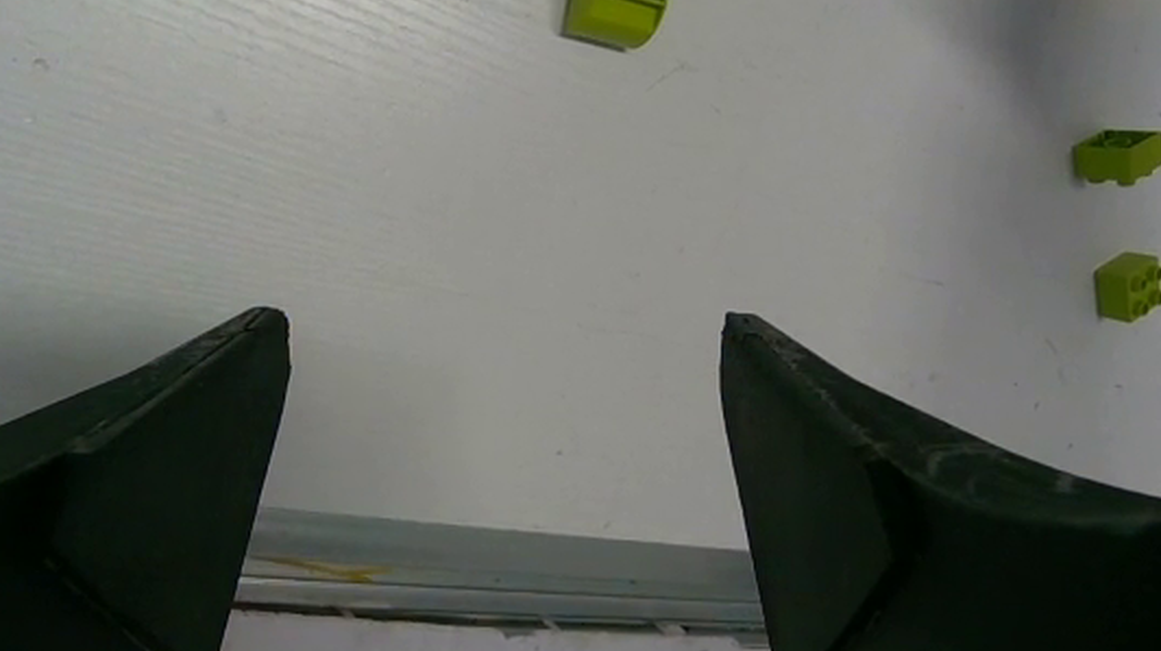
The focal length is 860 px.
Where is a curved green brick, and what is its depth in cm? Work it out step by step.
Location: (1129, 292)
Opposite edges: (1126, 253), (1132, 320)
Size in the image = √((1132 - 1126)² + (320 - 253)²) = 67 px
True size ≈ 4.1 cm
Distance from the camera = focal length × true size / size in the image = 860 × 4.1 / 67 = 52.6 cm
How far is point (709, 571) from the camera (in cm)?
41.6
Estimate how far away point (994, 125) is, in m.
0.455
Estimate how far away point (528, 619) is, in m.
0.376
